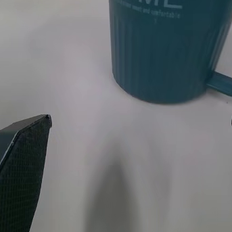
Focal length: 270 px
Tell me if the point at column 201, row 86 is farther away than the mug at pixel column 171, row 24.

Yes.

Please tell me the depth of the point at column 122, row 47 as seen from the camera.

Roughly 16.1 cm from the viewpoint.

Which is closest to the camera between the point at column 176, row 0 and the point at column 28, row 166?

The point at column 28, row 166 sits closer.

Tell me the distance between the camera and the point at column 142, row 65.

The point at column 142, row 65 sits about 15.9 cm away.

